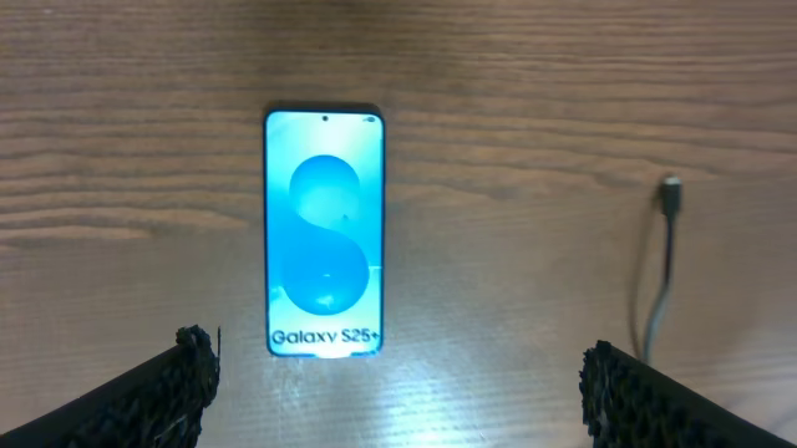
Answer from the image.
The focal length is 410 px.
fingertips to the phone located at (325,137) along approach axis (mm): 177
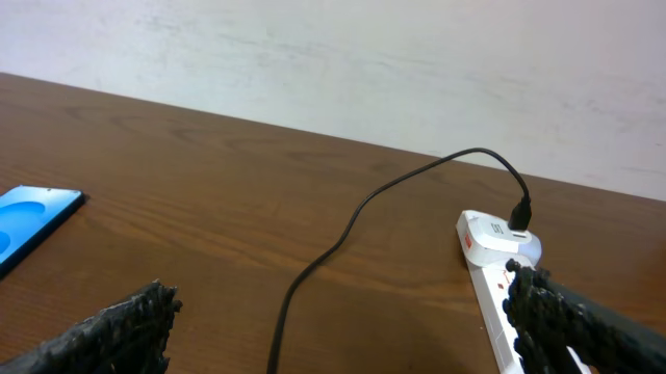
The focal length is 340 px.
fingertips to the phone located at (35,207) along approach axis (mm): 226
